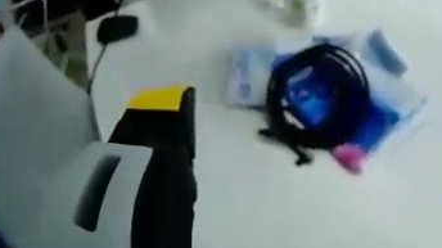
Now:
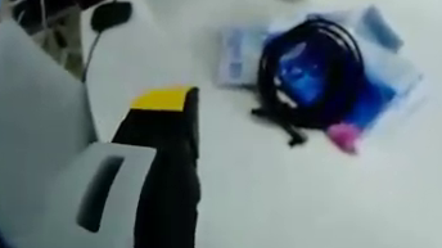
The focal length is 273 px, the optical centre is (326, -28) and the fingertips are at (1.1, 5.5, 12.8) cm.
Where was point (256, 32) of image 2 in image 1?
[263, 53]
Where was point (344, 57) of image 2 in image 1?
[351, 81]
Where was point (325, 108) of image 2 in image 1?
[331, 129]
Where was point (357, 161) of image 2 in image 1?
[362, 180]
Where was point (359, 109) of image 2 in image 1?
[363, 131]
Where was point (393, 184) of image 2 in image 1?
[396, 202]
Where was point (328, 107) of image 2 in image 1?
[334, 128]
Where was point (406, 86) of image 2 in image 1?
[410, 111]
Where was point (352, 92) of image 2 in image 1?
[357, 114]
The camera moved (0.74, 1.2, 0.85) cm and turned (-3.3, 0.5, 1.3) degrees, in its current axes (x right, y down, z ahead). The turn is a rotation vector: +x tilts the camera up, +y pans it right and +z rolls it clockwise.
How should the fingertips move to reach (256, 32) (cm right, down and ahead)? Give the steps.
Same point in image 1: (263, 53)
Lens distortion: small
With the camera's turn undone = (263, 53) rotated by (3.3, -0.5, -1.3) degrees = (263, 38)
Disparity in x = 263 − 256 = 7 px, too small to triangulate
Depth by eye ≈ 35.3 cm
Right of the camera ≈ -9.5 cm
Down from the camera ≈ 8.1 cm
Offset = (right, down, depth) − fingertips = (-9.5, 8.1, 35.3) − (1.1, 5.5, 12.8) = (-10.6, 2.6, 22.5) cm
Is that point where the fingertips would close? no
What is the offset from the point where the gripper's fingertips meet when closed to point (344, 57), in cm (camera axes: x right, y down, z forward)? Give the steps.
Same point in image 1: (351, 81)
Lens distortion: small
With the camera's turn undone = (351, 81) rotated by (3.3, -0.5, -1.3) degrees = (350, 63)
Disparity in x = 350 − 344 = 6 px, too small to triangulate
Depth by eye ≈ 25.4 cm
Right of the camera ≈ 1.8 cm
Down from the camera ≈ 8.2 cm
Offset = (right, down, depth) − fingertips = (1.8, 8.2, 25.4) − (1.1, 5.5, 12.8) = (0.7, 2.7, 12.6) cm
Is that point where the fingertips would close? no
